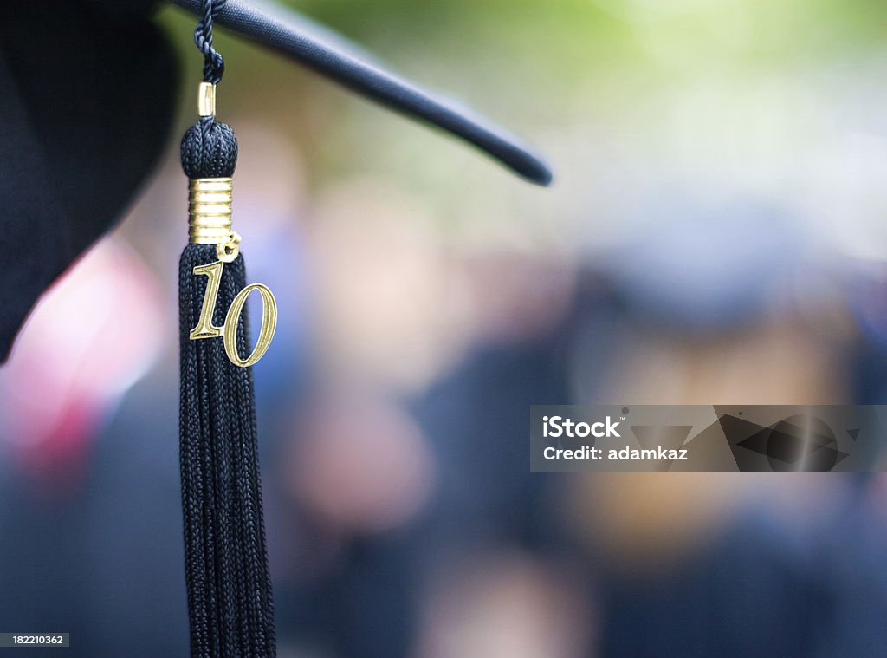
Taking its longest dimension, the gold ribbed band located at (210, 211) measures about 16 mm.
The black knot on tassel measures 13 mm across.
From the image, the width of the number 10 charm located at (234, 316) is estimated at 22 mm.
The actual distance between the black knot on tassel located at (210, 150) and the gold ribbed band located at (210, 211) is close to 14 mm.
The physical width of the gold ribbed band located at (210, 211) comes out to 10 mm.
